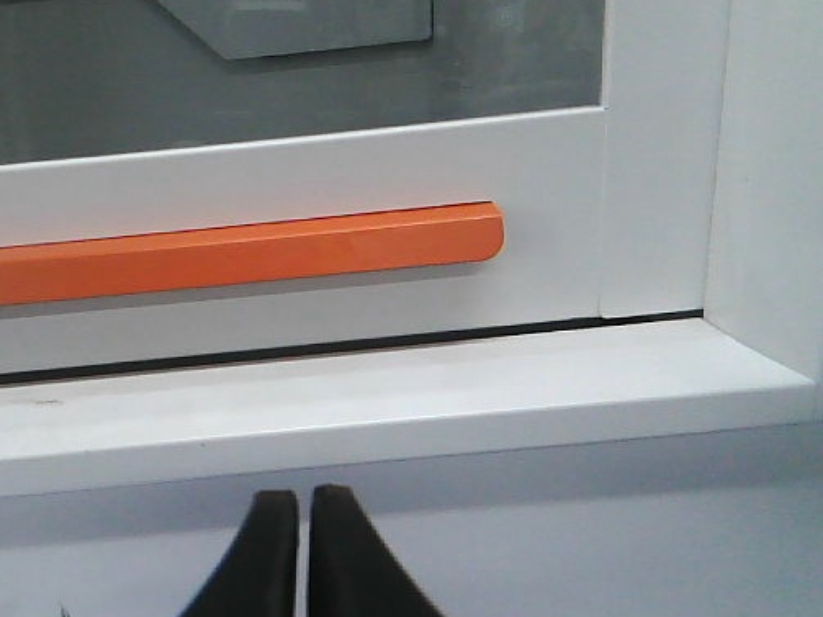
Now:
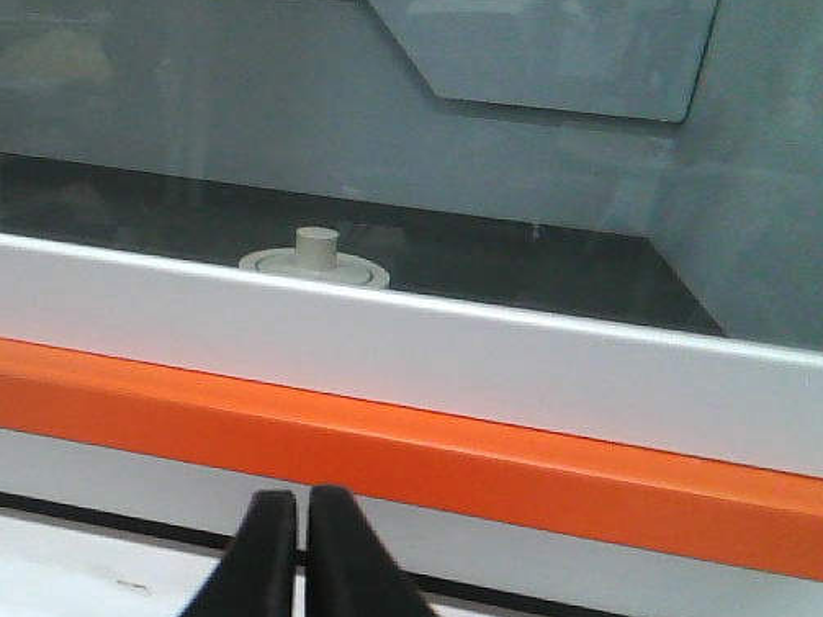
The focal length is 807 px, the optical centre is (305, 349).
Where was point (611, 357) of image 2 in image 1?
[326, 154]
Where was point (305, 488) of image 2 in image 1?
[151, 296]
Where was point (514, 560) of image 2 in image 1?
[309, 317]
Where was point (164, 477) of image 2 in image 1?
[52, 327]
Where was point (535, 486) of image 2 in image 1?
[300, 249]
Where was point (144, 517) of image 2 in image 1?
[46, 367]
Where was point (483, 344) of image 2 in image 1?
[245, 167]
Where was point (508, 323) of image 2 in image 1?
[255, 147]
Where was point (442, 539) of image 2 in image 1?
[258, 316]
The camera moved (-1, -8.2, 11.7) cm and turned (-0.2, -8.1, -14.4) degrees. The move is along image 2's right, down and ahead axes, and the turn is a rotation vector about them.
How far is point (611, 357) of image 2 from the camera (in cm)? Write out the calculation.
In image 1: (326, 154)
Lens distortion: small
Corrected for the turn = (326, 154) rotated by (0.2, 8.1, 14.4) degrees = (490, 174)
Parallax in y = 174 - 357 = -183 px
Pixels from centre = 174 - 349 = -175 px
Depth = (focal length × move down - pixels from centre × move ahead) / parallax = (807 × (-8.2) - (-175) × 11.7) / (-183) = (-6617.4 - (-2047.5)) / (-183) = -4569.9 / (-183) = 25.0 cm
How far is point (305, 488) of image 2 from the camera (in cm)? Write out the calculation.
In image 1: (151, 296)
Lens distortion: small
Corrected for the turn = (151, 296) rotated by (0.2, 8.1, 14.4) degrees = (284, 272)
Parallax in y = 272 - 488 = -216 px
Pixels from centre = 272 - 349 = -77 px
Depth = (focal length × move down - pixels from centre × move ahead) / parallax = (807 × (-8.2) - (-77) × 11.7) / (-216) = (-6617.4 - (-900.9)) / (-216) = -5716.5 / (-216) = 26.5 cm
